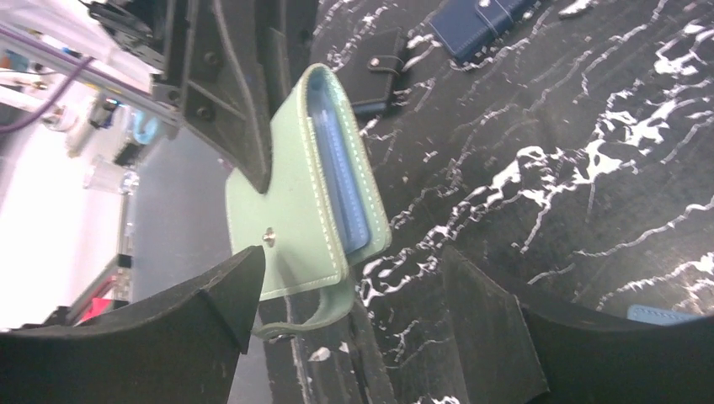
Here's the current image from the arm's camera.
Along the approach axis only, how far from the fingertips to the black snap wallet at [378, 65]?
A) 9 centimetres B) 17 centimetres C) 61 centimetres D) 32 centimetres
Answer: D
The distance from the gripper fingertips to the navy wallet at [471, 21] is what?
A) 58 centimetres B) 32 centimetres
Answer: B
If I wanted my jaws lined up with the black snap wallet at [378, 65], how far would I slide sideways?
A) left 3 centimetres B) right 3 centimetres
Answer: B
